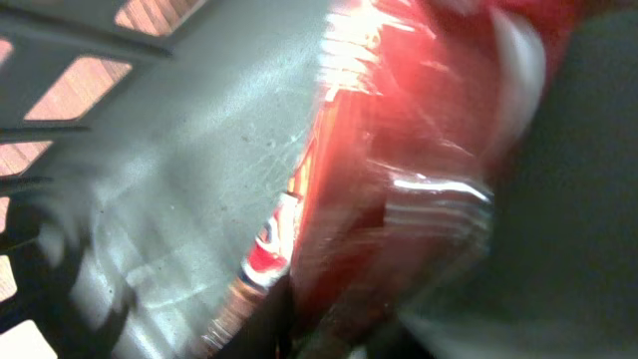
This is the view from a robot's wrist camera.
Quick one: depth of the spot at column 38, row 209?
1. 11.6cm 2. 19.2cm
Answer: 1
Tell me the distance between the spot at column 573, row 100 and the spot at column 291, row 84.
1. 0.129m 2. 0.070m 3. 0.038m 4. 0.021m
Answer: 2
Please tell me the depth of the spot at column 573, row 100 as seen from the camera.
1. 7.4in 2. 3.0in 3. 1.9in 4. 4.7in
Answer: 2
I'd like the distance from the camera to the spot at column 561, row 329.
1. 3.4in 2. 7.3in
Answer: 1
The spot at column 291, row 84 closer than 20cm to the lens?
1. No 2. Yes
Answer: 2
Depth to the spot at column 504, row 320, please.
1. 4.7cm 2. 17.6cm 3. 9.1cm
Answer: 3
